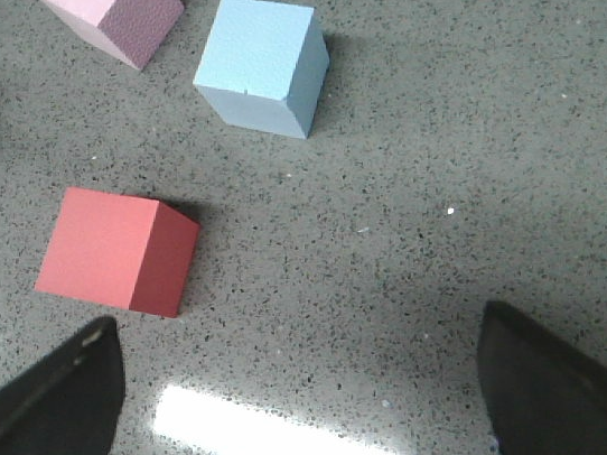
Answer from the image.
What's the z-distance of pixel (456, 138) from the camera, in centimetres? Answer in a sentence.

Pixel (456, 138) lies at roughly 34.5 cm from the camera.

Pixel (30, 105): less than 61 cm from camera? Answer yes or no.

yes

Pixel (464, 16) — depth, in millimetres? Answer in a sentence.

The camera sees pixel (464, 16) at a depth of 363 mm.

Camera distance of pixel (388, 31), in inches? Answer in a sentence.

Looking through the camera, pixel (388, 31) is about 14.6 in away.

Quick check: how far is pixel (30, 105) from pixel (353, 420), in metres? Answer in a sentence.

The segment joining pixel (30, 105) and pixel (353, 420) has a length of 0.326 m.

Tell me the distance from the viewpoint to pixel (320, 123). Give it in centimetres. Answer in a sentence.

The estimated depth of pixel (320, 123) from the camera is 36.5 cm.

